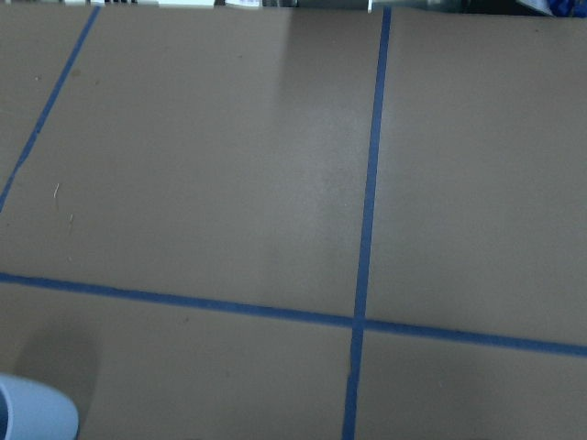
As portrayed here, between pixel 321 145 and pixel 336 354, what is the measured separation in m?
0.222

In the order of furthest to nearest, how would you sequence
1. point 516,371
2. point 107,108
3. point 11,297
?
point 107,108 → point 11,297 → point 516,371

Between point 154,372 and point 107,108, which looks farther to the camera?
point 107,108

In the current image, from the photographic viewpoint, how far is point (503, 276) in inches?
15.57

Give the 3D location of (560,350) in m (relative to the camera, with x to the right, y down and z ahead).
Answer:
(0.230, 0.114, 0.365)

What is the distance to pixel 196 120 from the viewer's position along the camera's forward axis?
49.6 cm

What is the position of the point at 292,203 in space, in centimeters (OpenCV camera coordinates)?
(-0.3, -1.5, 44.2)

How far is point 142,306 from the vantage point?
407 millimetres

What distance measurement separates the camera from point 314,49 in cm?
52.8

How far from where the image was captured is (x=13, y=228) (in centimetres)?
45.4

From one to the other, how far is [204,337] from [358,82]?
333mm

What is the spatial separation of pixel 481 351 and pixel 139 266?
33.0 centimetres

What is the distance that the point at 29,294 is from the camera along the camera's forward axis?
0.421 metres

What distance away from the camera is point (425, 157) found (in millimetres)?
454

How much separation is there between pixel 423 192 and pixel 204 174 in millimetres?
234

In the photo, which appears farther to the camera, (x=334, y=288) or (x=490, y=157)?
(x=490, y=157)

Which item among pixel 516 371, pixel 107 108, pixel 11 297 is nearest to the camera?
pixel 516 371

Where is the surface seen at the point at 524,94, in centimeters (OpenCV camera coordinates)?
(25.9, -14.0, 47.7)

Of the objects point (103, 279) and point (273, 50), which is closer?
point (103, 279)

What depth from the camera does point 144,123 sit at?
0.500 meters

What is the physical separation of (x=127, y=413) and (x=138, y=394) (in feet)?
0.058

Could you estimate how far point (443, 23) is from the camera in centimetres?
53.0

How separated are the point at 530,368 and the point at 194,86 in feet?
1.511
